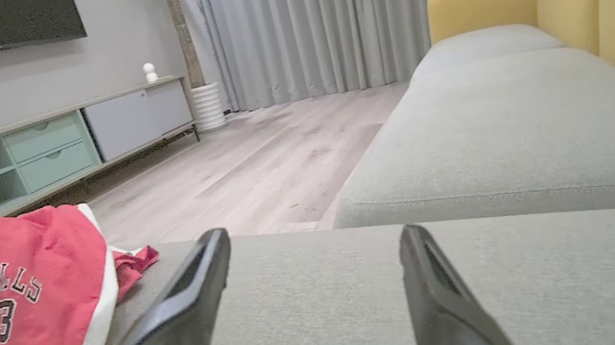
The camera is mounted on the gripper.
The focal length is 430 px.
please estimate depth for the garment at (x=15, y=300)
I'd estimate 0.31 m.

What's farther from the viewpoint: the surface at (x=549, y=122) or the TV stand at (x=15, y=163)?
The TV stand at (x=15, y=163) sits farther back.

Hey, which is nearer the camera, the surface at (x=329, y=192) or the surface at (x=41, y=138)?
The surface at (x=329, y=192) is closer.

